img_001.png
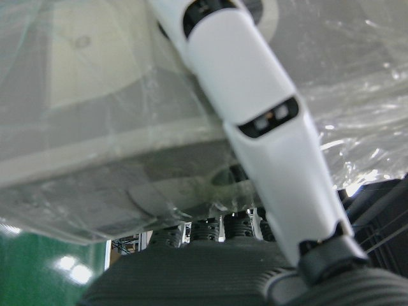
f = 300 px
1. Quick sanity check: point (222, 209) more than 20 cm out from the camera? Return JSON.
{"answer": false}
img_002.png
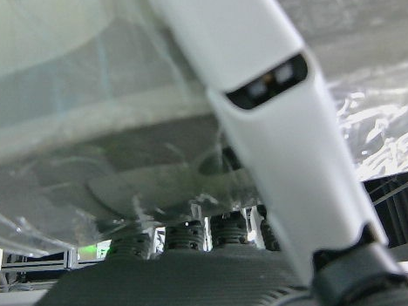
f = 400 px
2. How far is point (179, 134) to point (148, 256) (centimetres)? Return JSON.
{"answer_cm": 6}
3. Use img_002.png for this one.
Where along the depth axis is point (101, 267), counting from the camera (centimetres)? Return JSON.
{"answer_cm": 9}
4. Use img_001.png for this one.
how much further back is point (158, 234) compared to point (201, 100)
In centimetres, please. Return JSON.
{"answer_cm": 4}
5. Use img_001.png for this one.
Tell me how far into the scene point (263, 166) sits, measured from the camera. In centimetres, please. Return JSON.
{"answer_cm": 8}
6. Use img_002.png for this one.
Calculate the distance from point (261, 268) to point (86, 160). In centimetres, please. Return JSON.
{"answer_cm": 5}
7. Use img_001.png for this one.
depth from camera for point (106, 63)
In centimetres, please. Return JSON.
{"answer_cm": 11}
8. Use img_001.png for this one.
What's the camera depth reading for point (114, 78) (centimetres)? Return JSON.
{"answer_cm": 11}
